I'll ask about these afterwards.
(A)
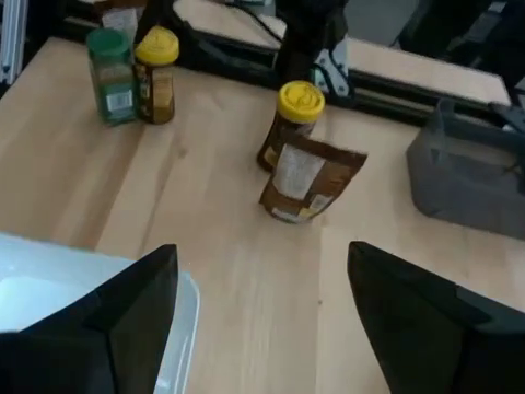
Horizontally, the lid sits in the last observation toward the left.
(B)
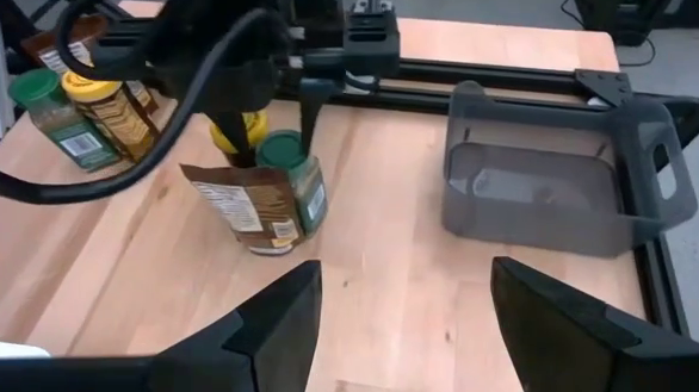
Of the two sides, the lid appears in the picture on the left.
